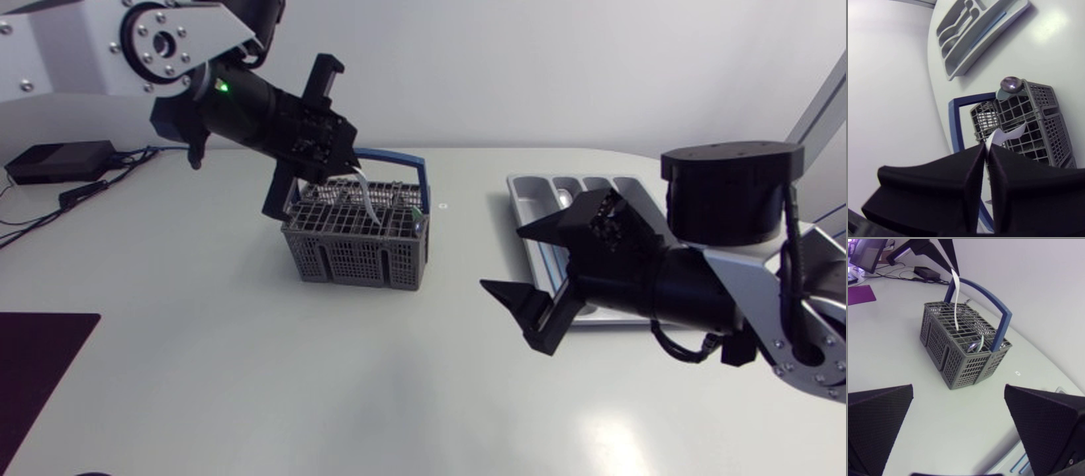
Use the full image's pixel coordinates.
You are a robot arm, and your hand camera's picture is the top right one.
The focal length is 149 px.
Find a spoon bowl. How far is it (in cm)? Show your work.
Location: (1011, 83)
Endpoints: (1000, 85), (1022, 85)
Span in the image = 1022 − 1000 = 22 px
True span ≈ 3.4 cm
Distance = focal length × true span / span in the image = 149 × 3.4 / 22 = 23.0 cm
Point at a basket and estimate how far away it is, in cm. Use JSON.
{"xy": [1041, 125], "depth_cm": 20.1}
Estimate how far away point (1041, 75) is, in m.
0.320
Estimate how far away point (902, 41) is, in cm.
74.8
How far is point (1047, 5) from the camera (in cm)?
28.3
